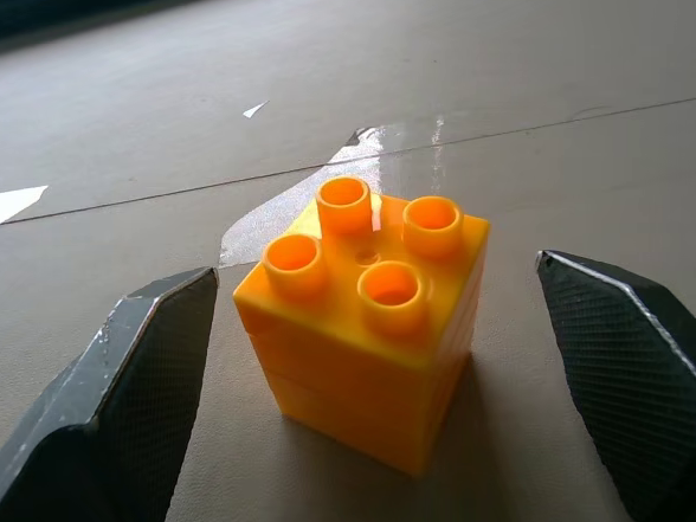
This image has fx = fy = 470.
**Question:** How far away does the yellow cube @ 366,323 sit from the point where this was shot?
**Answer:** About 72 mm

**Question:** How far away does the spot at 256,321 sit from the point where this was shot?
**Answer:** About 79 mm

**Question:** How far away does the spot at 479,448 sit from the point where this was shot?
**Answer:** About 93 mm

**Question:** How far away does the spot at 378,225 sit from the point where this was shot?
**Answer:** About 87 mm

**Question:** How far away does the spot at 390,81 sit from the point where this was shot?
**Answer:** About 219 mm

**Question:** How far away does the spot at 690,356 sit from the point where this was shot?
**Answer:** About 61 mm

